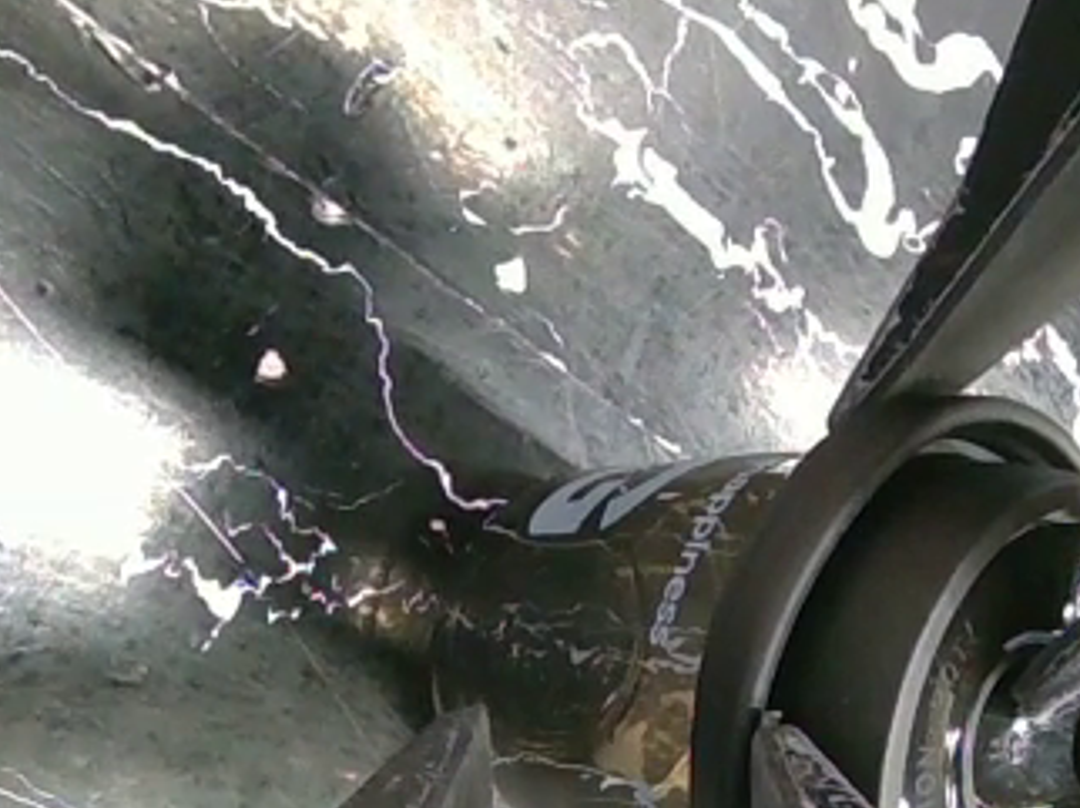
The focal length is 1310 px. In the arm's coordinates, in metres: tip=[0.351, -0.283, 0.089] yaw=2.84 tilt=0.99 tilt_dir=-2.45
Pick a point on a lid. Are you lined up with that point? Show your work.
Lid: pixel (903, 678)
Where the gripper would land if lowered vertically: (297, 666)
Offset right in the image ≈ 0.018 m
Offset up in the image ≈ 0.011 m
Image right, in the arm's axes = (cos(yaw), sin(yaw)) = (cos(2.84), sin(2.84)) = (-0.955, 0.297)
Image up, in the arm's axes = (-sin(yaw), cos(yaw)) = (-0.297, -0.955)
Move = offset right * image right + offset up * image up = 0.018 * (-0.955, 0.297) + 0.011 * (-0.297, -0.955) = (-0.020, -0.005) m
Target = tip + move = (0.351, -0.283) + (-0.020, -0.005) = (0.331, -0.288) m
Distance to move = sqrt((-0.020)^2 + (-0.005)^2) = 0.021 m
Lined up (within 0.02 m)? 0.021 >= 0.02, so no
